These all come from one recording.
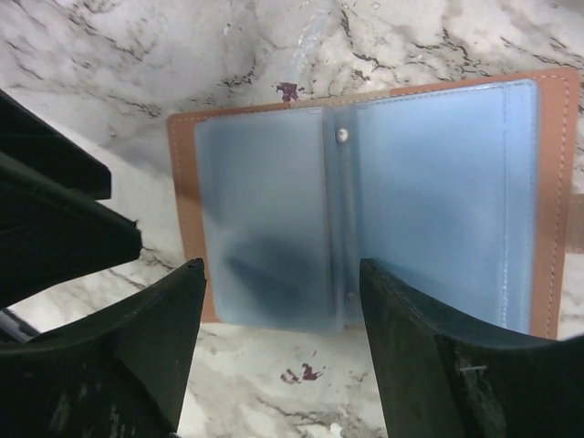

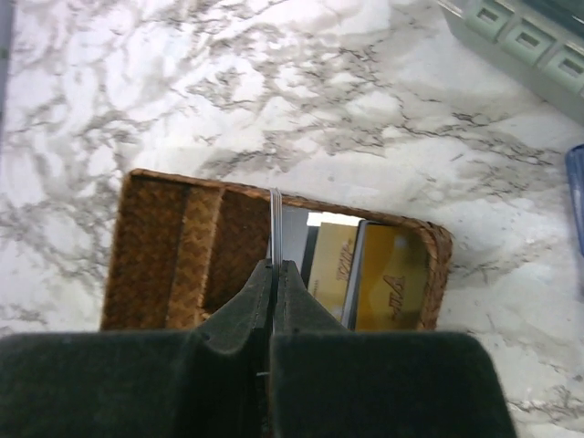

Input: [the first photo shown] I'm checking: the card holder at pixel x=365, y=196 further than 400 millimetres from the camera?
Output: No
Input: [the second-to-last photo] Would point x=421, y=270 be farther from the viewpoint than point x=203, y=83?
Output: No
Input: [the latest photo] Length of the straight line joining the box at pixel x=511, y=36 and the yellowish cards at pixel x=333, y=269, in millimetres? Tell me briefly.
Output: Straight line: 183 millimetres.
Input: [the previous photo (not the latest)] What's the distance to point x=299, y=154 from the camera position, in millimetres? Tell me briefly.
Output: 150 millimetres, roughly.
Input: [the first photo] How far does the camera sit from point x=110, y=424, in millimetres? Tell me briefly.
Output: Close to 75 millimetres.
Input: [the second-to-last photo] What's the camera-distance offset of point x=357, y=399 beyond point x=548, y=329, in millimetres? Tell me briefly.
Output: By about 33 millimetres.
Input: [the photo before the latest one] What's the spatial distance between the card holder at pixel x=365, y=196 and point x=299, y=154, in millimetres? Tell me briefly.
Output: Straight line: 32 millimetres.
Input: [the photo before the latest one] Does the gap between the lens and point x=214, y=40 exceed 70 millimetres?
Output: Yes
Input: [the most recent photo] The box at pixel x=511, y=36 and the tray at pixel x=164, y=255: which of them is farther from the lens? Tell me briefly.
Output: The tray, it's more distant.
